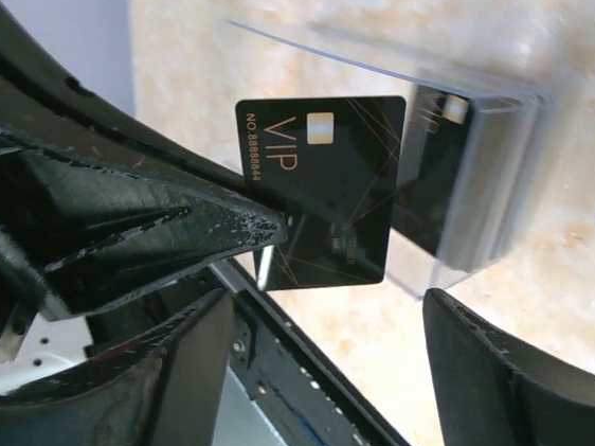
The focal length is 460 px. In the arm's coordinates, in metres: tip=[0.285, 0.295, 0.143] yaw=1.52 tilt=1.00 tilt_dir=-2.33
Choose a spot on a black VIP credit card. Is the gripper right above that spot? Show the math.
Black VIP credit card: pixel (319, 143)
Going straight down, the gripper lands at: (526, 227)
Offset right in the picture ≈ -0.018 m
Offset up in the picture ≈ 0.047 m
Picture right, in the arm's axes = (cos(yaw), sin(yaw)) = (cos(1.52), sin(1.52)) = (0.051, 0.999)
Picture up, in the arm's axes = (-sin(yaw), cos(yaw)) = (-0.999, 0.051)
Move = offset right × picture right + offset up × picture up = -0.018 × (0.051, 0.999) + 0.047 × (-0.999, 0.051) = (-0.048, -0.016) m
New position = tip + move = (0.285, 0.295) + (-0.048, -0.016) = (0.237, 0.279) m
Distance to move = √((-0.048)² + (-0.016)²) = 0.051 m
Lined up (within 0.02 m)? 0.051 ≥ 0.02, so no
